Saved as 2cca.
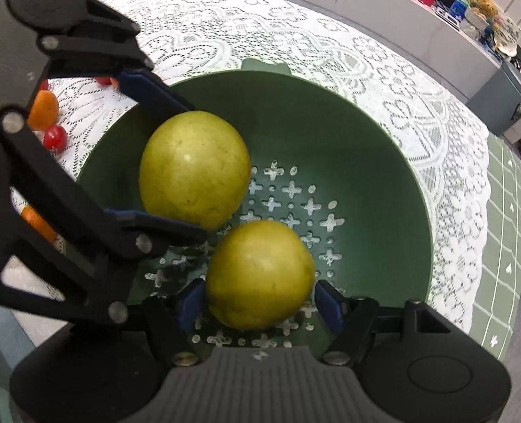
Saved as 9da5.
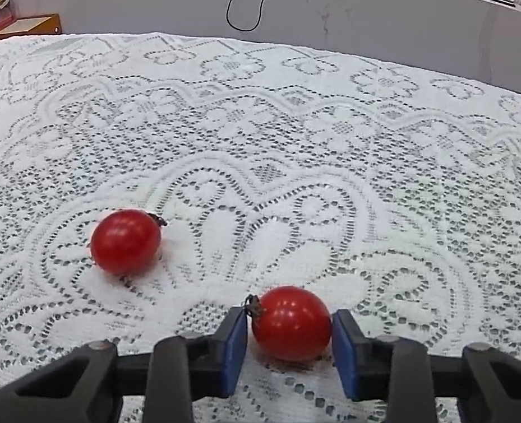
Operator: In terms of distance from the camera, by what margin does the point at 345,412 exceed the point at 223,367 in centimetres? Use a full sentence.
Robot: The range offset of the point at 345,412 beyond the point at 223,367 is 5.0 cm.
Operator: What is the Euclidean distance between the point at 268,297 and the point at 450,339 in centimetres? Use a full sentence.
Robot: The Euclidean distance from the point at 268,297 to the point at 450,339 measures 8.5 cm.
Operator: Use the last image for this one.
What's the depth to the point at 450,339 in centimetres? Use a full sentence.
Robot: The image puts the point at 450,339 at a depth of 16.8 cm.
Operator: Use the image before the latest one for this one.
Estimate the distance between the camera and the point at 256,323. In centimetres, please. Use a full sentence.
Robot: The distance between the camera and the point at 256,323 comes out to 11.4 cm.
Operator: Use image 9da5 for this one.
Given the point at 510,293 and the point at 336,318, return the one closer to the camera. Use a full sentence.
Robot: From the camera's viewpoint, the closer of the point at 510,293 and the point at 336,318 is the point at 336,318.
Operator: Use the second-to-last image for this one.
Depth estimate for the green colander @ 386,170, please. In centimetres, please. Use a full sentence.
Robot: The camera is separated from the green colander @ 386,170 by 14.5 cm.
